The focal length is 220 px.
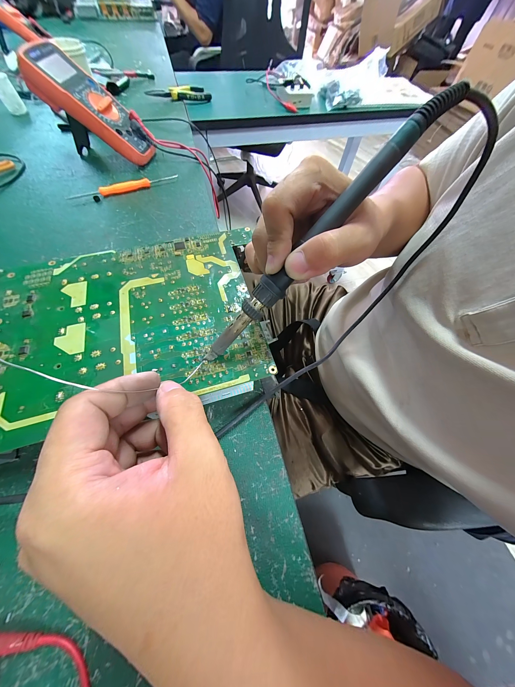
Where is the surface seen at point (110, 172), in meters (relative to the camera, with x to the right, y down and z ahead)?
(-0.264, -0.306, 0.389)

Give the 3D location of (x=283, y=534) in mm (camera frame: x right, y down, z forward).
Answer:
(20, 147, 167)

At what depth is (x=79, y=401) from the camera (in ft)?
0.33

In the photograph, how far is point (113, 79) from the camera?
22.24 inches

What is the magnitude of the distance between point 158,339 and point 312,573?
221 millimetres

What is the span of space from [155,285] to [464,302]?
0.963 feet

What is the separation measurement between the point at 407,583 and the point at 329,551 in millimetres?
263

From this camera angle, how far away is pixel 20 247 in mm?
291

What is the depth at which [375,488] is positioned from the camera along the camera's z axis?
28.8 cm

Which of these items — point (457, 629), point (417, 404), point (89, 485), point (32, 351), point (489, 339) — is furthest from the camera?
point (457, 629)

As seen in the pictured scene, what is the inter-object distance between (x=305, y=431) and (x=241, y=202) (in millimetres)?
1670

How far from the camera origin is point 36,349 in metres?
0.19

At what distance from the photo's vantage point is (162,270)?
0.793 feet

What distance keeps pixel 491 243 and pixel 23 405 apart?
391 millimetres

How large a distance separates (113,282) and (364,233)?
0.24m

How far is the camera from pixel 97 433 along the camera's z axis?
9.6cm

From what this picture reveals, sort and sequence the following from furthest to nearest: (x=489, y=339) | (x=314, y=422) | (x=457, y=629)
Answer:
(x=457, y=629) → (x=314, y=422) → (x=489, y=339)

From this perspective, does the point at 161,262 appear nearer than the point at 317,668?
No

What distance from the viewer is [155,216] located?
337 mm

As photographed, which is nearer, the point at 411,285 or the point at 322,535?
the point at 411,285

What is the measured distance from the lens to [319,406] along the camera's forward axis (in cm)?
40.4

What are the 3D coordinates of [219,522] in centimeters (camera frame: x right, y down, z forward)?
(-1.6, 7.3, 8.9)

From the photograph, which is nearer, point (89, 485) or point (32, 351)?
point (89, 485)
